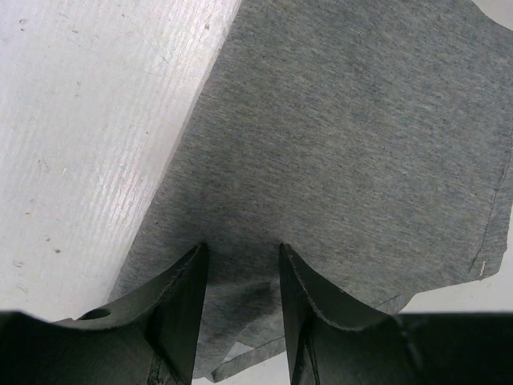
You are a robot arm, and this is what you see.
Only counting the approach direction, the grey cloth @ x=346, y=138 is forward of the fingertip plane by 3.4 centimetres.
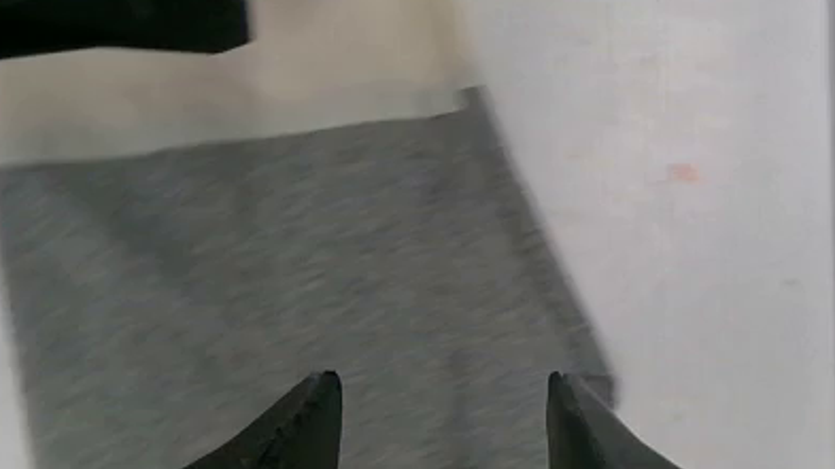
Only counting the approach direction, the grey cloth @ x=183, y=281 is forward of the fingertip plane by 7.8 centimetres.
